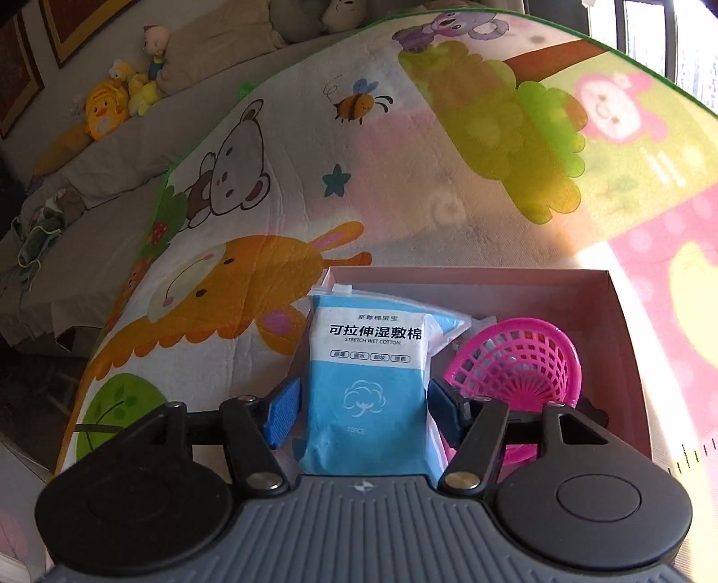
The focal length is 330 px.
Prompt: Distance of the pink plastic basket at (515, 363) from the lens, in centimetres? Number only.
Response: 16.7

Prompt: Could you work out the distance between the spot at pixel (549, 250) and the pink plastic basket at (515, 363), in centimetres? Number only.
Response: 16.0

Prompt: How far away does the spot at pixel (397, 84) sit from the point where this was shot, in centimetres? Number only.
Response: 34.2

Prompt: Assess if the spot at pixel (524, 361) is at a larger distance from the camera than the spot at pixel (168, 361).
Response: nope

